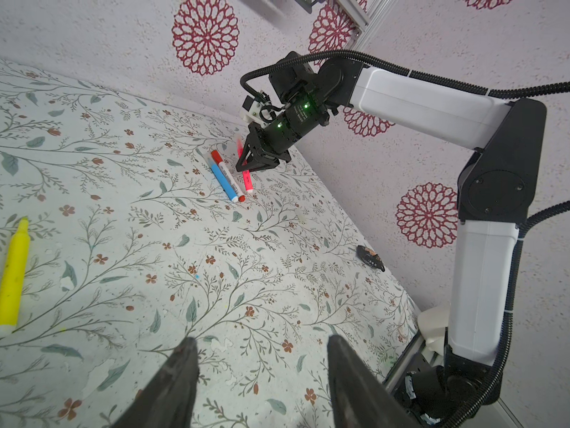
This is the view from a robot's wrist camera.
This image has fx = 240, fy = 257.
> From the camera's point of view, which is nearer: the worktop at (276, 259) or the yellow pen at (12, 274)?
The yellow pen
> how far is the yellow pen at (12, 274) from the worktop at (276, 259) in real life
14.0 in
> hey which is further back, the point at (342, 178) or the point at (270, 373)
The point at (342, 178)
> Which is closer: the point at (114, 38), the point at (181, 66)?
The point at (114, 38)
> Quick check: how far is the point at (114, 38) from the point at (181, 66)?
5.8 in
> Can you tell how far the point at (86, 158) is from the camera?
13.8 in
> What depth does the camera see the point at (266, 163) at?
18.6 in
